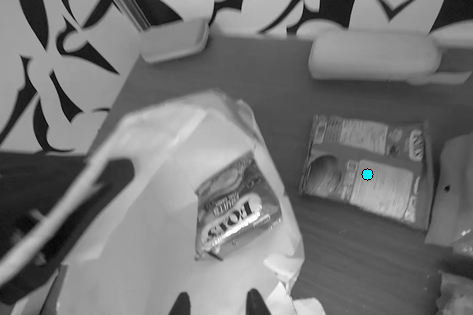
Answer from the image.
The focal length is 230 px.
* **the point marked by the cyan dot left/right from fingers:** Right by 20.0 centimeters.
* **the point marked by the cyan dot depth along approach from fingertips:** 20.4 centimeters.
